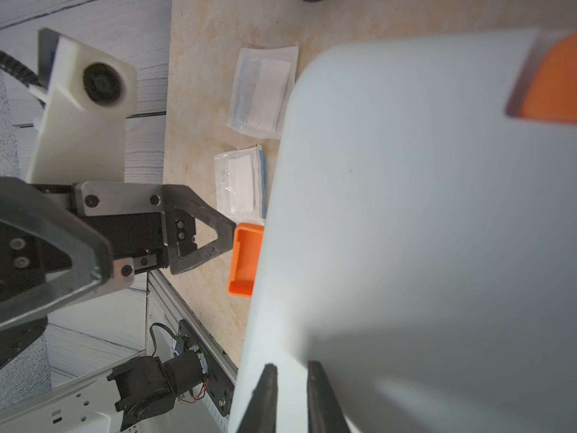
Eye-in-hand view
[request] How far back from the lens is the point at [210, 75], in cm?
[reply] The depth is 41 centimetres.
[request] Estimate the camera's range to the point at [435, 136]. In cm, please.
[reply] I'd estimate 7 centimetres.
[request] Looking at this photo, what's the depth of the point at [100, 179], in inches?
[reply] Somewhere near 6 inches.
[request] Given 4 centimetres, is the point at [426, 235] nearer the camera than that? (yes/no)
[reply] No
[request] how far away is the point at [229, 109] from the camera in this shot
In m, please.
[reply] The camera is 0.38 metres from the point at [229, 109].
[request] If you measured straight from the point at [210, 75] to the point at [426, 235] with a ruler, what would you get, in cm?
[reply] That's roughly 44 centimetres.
